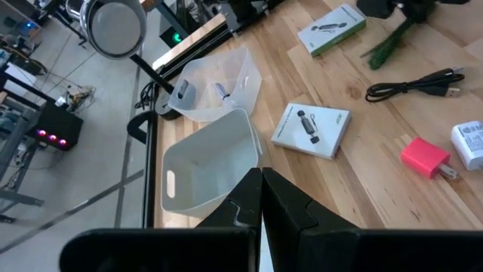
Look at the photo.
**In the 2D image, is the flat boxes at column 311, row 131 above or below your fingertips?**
above

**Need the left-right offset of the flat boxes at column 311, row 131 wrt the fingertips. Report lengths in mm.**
right: 103mm

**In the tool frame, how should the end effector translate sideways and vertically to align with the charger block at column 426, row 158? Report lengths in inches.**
right: 8.2in, then down: 2.6in

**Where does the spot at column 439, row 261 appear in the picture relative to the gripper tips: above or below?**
below

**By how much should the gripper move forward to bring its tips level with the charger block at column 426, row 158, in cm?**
about 16.8cm

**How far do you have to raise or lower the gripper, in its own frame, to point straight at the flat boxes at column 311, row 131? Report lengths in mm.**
down: 73mm

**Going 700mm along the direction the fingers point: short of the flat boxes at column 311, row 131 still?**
no

